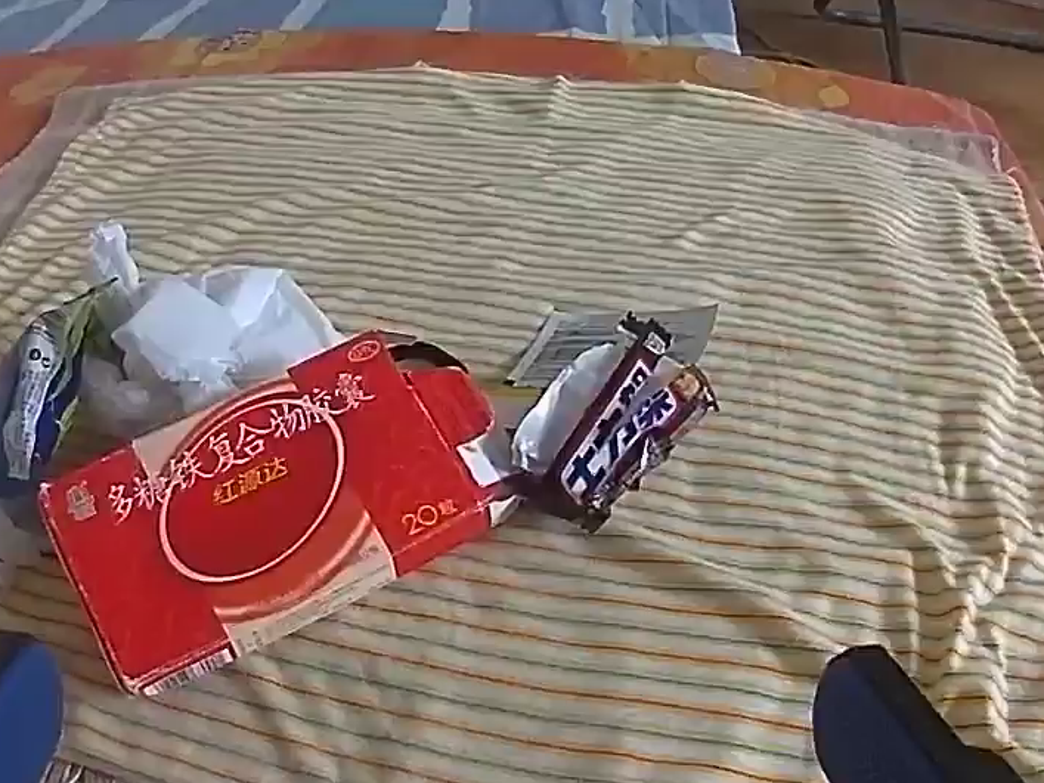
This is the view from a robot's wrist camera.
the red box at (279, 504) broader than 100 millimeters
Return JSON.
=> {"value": false}
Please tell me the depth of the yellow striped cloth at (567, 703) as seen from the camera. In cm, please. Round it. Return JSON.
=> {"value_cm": 27}
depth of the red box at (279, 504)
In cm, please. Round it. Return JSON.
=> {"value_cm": 30}
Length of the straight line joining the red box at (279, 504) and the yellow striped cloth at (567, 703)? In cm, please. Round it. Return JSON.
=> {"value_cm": 11}
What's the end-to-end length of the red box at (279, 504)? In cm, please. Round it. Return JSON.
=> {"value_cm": 16}
